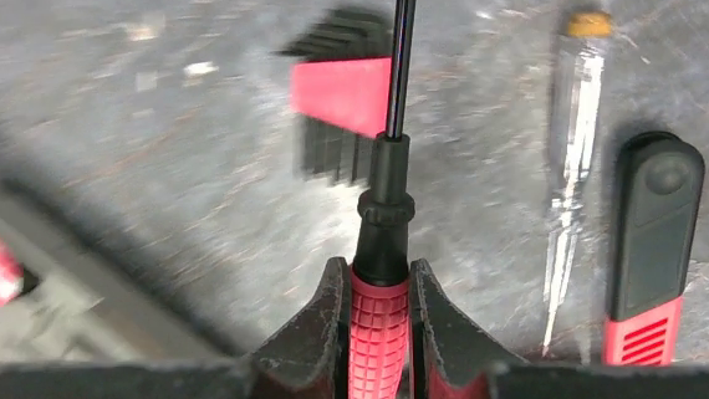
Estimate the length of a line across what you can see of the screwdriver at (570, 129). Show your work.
Real size: about 10.9 cm
Edges: (544, 301), (588, 12)
Apparent size = sqrt((588 - 544)^2 + (301 - 12)^2) = 292 px
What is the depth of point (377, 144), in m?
0.13
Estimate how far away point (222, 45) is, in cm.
17.7
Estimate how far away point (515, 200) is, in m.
0.18
